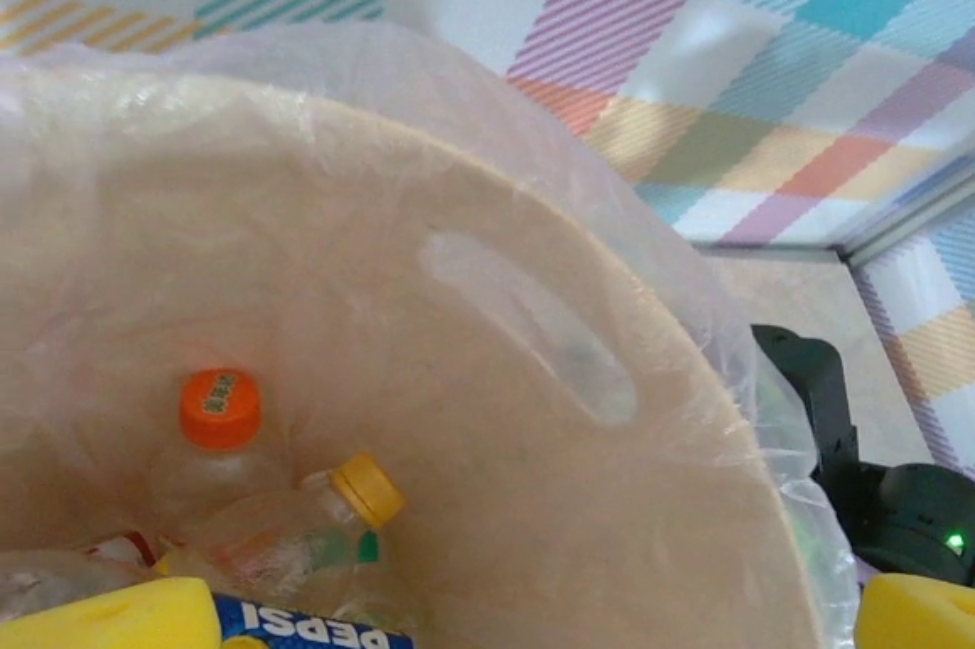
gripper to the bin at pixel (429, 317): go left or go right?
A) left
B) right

A

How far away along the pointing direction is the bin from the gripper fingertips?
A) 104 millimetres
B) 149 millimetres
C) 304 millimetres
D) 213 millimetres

B

